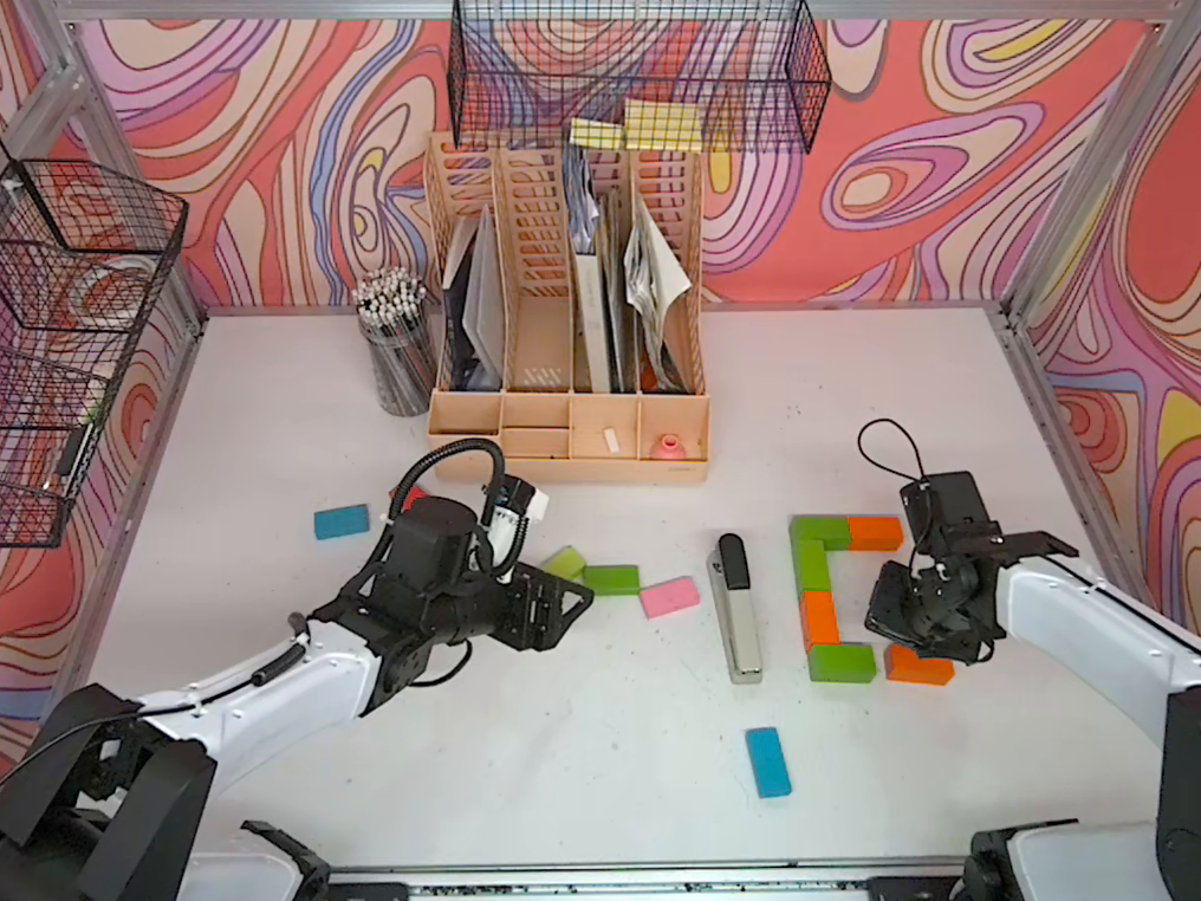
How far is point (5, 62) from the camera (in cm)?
86.8
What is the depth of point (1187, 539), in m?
0.943
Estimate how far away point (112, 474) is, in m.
1.069
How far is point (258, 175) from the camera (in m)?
1.095
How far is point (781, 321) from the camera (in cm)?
118.7
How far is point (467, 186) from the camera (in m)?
1.115
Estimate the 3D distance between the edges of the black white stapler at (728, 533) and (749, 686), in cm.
15.6
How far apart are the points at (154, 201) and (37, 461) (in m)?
0.275
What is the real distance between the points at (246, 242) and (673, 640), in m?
0.764
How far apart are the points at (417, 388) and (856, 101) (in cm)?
63.8
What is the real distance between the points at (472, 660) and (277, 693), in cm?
26.8
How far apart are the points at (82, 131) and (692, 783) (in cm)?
97.4
